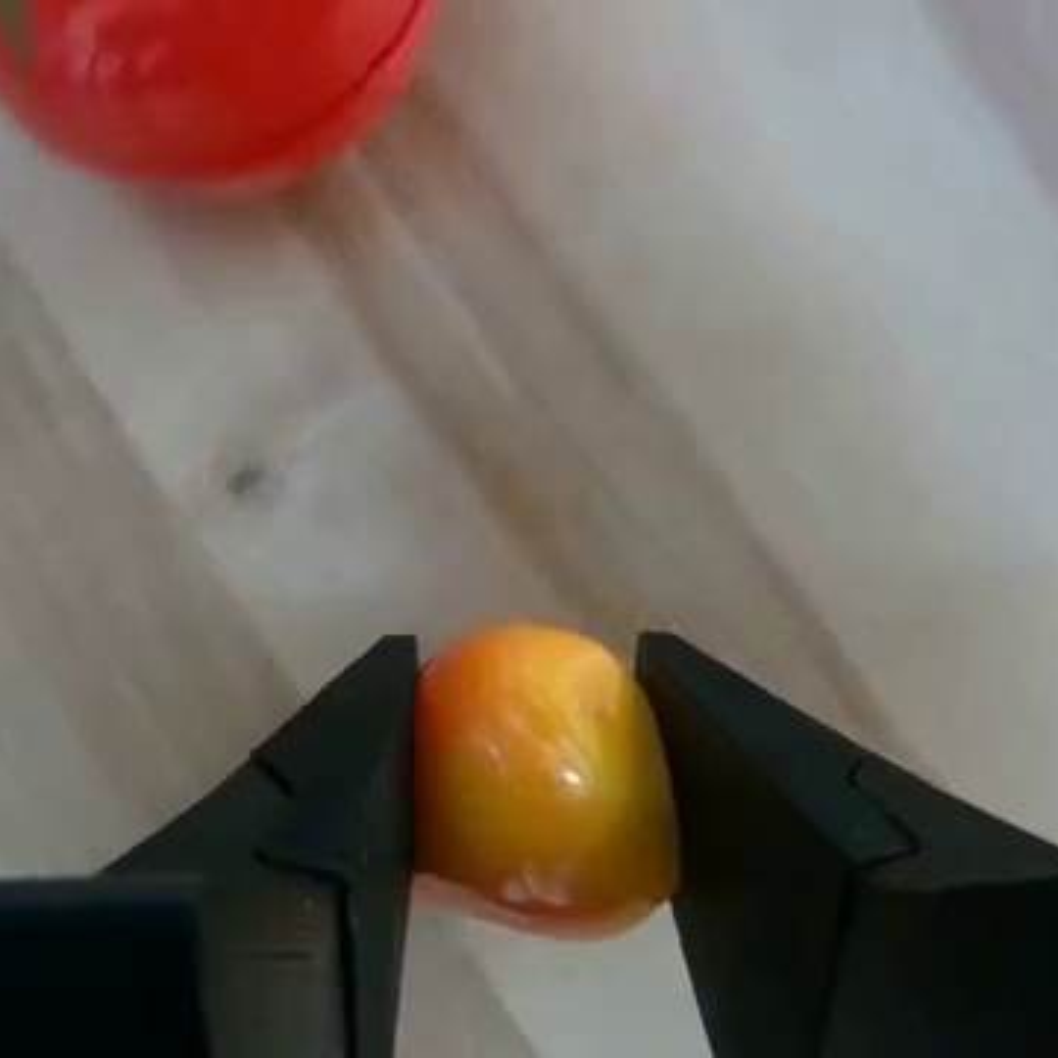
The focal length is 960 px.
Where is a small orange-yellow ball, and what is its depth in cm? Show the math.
Position in the image: (539, 771)
Edge pixels: (548, 624), (548, 936)
Apparent span = 936 - 624 = 312 px
True span: about 2.9 cm
Depth = focal length * true span / apparent span = 960 * 2.9 / 312 = 8.9 cm
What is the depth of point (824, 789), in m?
0.069
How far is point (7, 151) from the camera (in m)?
0.121
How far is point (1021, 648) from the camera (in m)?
0.116
